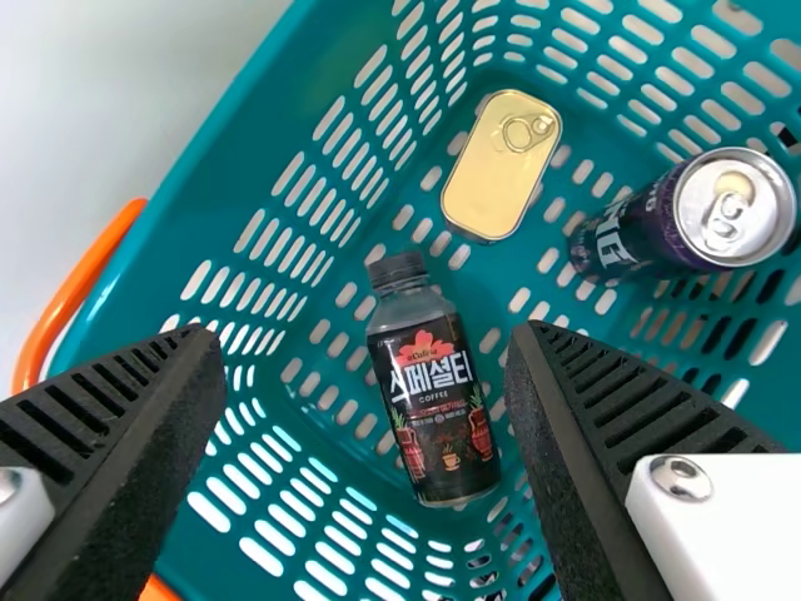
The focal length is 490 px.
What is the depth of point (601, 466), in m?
0.07
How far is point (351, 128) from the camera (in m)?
0.27
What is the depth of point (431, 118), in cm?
34.7
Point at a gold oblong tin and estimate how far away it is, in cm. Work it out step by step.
Location: (516, 134)
Edge pixels: (468, 234), (533, 98)
Size in the image = √((533 − 468)² + (234 − 98)²) = 151 px
Real size ≈ 10.3 cm
Depth = focal length × real size ÷ size in the image = 490 × 10.3 ÷ 151 = 33.4 cm
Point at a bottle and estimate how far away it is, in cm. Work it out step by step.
Location: (429, 382)
Edge pixels: (391, 257), (464, 502)
Size in the image = √((464 − 391)² + (502 − 257)²) = 256 px
Real size ≈ 16.1 cm
Depth = focal length × real size ÷ size in the image = 490 × 16.1 ÷ 256 = 30.8 cm
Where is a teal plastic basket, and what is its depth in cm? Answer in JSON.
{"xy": [313, 174], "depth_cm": 26.1}
